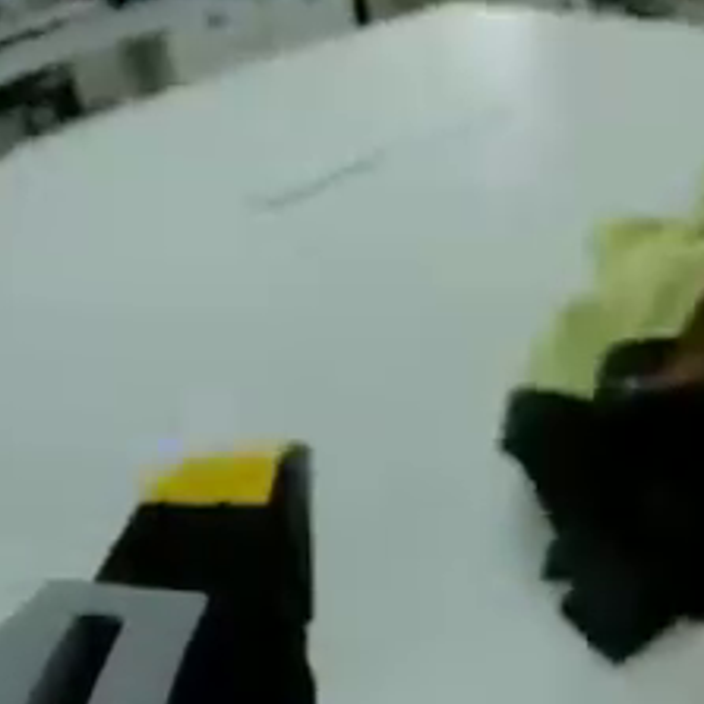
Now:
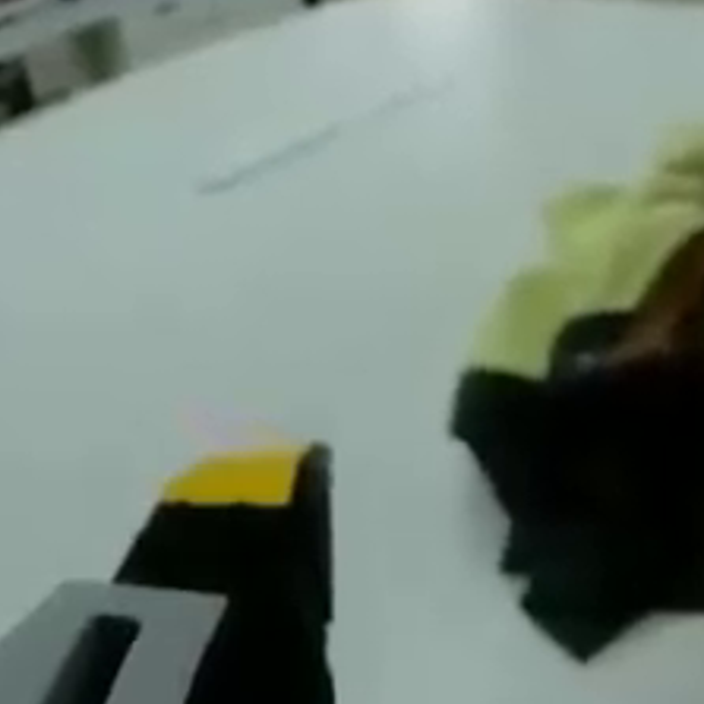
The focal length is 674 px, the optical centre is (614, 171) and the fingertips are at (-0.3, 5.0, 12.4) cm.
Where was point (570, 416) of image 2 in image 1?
[616, 435]
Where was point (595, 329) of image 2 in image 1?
[640, 355]
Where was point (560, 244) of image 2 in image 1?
[607, 273]
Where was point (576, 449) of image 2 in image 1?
[620, 467]
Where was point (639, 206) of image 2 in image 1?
[683, 239]
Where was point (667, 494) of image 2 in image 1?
[703, 511]
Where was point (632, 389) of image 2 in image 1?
[674, 412]
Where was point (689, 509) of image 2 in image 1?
out of view
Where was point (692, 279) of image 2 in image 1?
out of view
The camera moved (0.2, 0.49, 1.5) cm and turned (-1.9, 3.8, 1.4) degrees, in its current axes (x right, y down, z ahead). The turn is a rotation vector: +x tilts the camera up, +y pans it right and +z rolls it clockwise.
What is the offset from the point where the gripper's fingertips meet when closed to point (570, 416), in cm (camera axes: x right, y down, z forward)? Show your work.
In image 1: (616, 435)
Lens distortion: too large to triangulate
Depth ≈ 21.9 cm
Right of the camera ≈ -1.5 cm
Down from the camera ≈ 8.3 cm
Offset = (right, down, depth) - fingertips = (-1.5, 8.3, 21.9) - (-0.3, 5.0, 12.4) = (-1.2, 3.3, 9.5) cm
Would closing now pinch that exact spot? no
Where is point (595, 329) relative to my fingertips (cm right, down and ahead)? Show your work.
In image 1: (640, 355)
Lens distortion: small
Without the rotation = (640, 355) rotated by (1.9, -3.8, -1.4) degrees = (599, 331)
Disparity in x = 599 - 595 = 4 px, too small to triangulate
Depth ≈ 23.5 cm
Right of the camera = (x - centre x) · depth / focal length = (595 - 614) · 23.5 / 674 = -0.7 cm
Down from the camera = (y - centre y) · depth / focal length = (329 - 171) · 23.5 / 674 = 5.5 cm
Offset = (right, down, depth) - fingertips = (-0.7, 5.5, 23.5) - (-0.3, 5.0, 12.4) = (-0.4, 0.5, 11.1) cm
Would closing now pinch that exact spot? no
